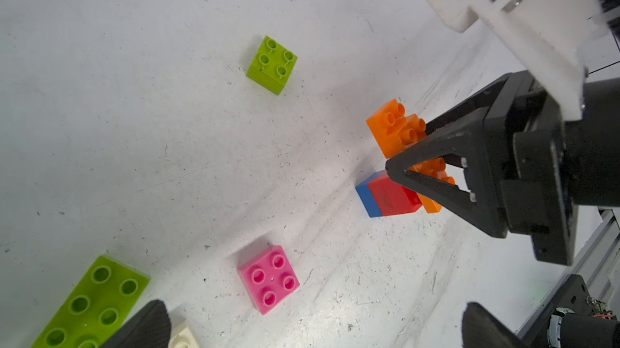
Suppose a haze effect is added that grows stronger toward the top of the picture; which of the pink brick located at [268, 279] or the red brick located at [392, 198] looks hazier? Answer in JSON. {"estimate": "the red brick"}
After rotating the image a quarter turn to the right, would the long lime brick located at [78, 323] sit above or below the pink brick located at [268, 279]? Answer in JSON. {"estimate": "above"}
If the long lime brick located at [78, 323] rolls and bumps the blue brick located at [364, 196], does the blue brick located at [364, 196] get pushed left or right as the camera sees it? Answer in JSON. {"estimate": "right"}
If the image were spun a whole turn in its own plane, would the pink brick located at [268, 279] lie to the right or left of the blue brick located at [364, 196]? Answer in JSON. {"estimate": "left"}
In a depth map from this camera where larger values mean farther, would the long lime brick located at [78, 323] have a smaller value than the red brick located at [392, 198]? Answer in JSON. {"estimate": "yes"}
If I tell someone to run a cable straight from the camera to one object, which needs more cable, the long lime brick located at [78, 323] or the blue brick located at [364, 196]? Answer in JSON. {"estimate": "the blue brick"}
